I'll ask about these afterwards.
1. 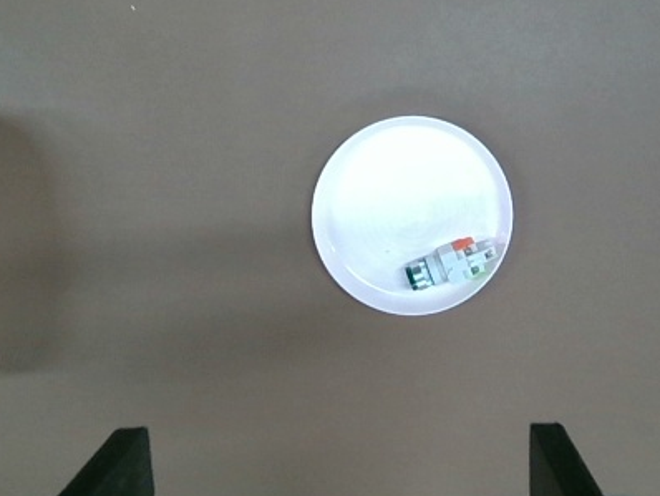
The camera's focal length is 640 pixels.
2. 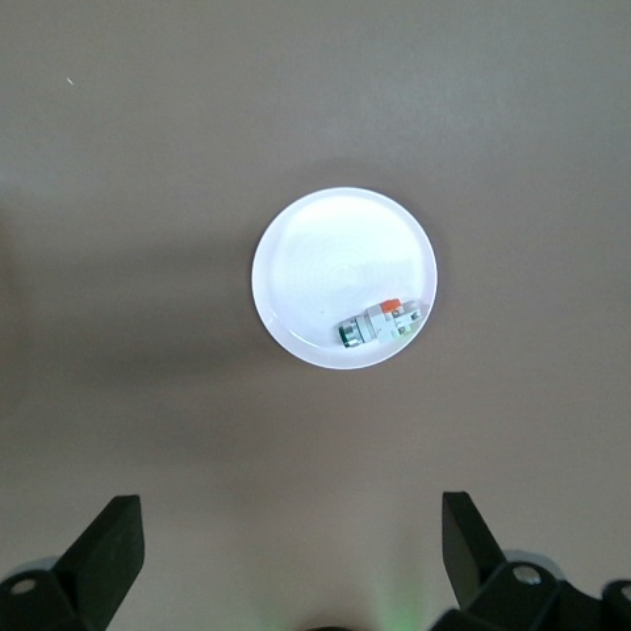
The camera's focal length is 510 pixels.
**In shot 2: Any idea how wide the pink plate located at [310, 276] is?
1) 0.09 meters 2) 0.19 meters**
2

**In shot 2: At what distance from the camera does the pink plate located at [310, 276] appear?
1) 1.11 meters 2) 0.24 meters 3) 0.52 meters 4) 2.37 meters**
3

